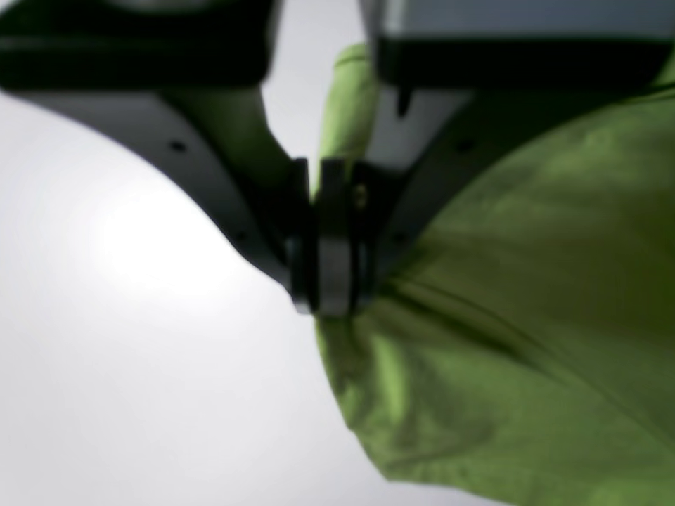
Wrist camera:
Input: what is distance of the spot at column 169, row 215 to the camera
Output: Roughly 232 millimetres.
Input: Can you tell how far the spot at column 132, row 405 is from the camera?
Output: It's roughly 219 millimetres from the lens.
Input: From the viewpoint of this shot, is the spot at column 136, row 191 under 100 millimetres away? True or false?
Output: false
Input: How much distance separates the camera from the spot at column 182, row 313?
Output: About 223 millimetres from the camera.
